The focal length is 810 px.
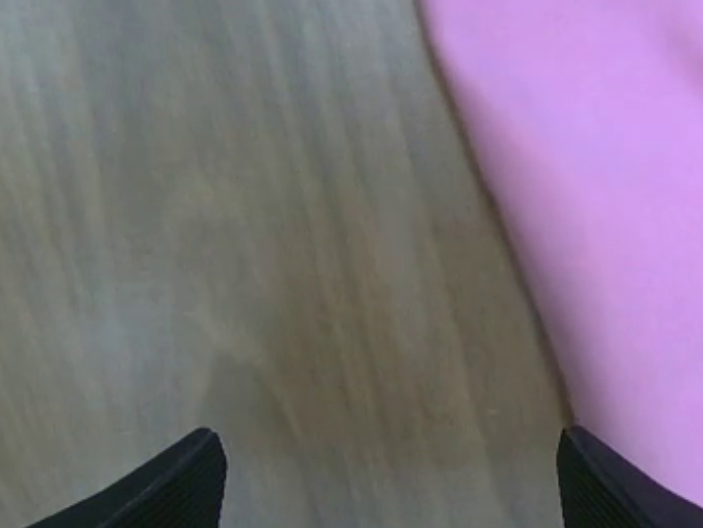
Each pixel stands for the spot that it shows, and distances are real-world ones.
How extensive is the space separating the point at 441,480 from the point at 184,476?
8.4 centimetres

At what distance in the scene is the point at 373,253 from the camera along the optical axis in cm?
18.7

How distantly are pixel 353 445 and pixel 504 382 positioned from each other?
3.9cm

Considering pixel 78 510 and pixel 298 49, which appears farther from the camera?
pixel 298 49

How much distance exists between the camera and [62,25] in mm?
181

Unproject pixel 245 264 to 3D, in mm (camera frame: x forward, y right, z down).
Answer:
(187, -24, 0)

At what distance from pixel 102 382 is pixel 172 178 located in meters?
0.049

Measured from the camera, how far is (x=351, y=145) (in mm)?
185

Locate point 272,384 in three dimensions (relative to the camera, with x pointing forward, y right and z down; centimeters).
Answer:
(19.0, -1.8, 2.8)

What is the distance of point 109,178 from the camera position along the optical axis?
0.184 m

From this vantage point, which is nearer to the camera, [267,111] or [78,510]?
[78,510]

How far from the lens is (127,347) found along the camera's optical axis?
188 millimetres

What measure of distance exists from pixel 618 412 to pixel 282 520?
0.087m

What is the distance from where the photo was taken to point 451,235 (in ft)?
0.616

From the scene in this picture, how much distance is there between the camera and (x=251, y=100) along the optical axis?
18.4cm

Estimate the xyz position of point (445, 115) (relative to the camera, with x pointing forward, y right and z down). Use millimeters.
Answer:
(185, 21, -33)

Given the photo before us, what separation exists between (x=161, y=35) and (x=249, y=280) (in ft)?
0.183

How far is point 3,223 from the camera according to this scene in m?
0.185

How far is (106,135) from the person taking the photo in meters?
0.184

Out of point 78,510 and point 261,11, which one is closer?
point 78,510

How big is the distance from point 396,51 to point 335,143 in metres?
0.024
